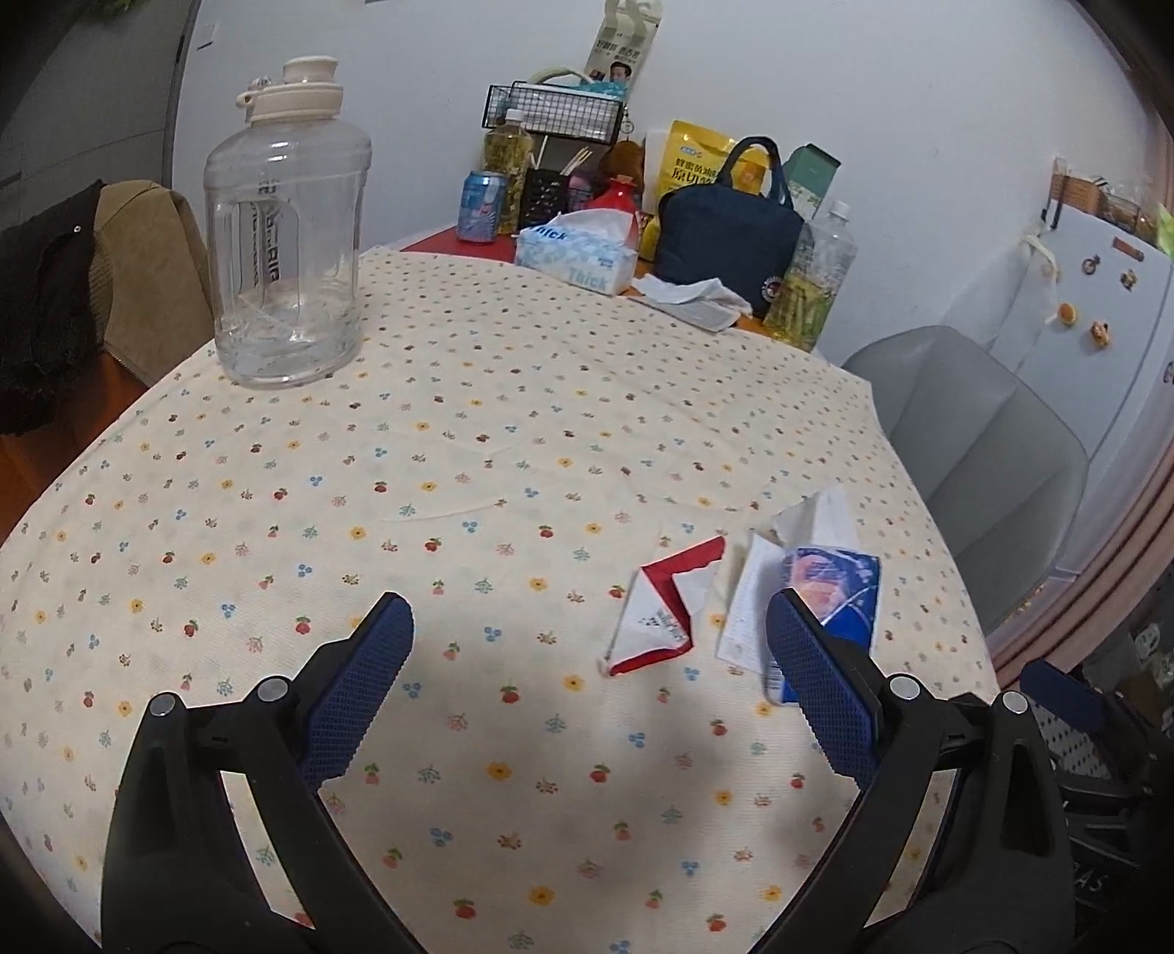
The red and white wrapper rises 0.7 inches from the tabletop.
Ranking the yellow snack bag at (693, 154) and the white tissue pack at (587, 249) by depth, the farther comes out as the yellow snack bag.
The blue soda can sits 22.0 inches from the camera.
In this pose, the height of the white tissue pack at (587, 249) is 3.4 inches.
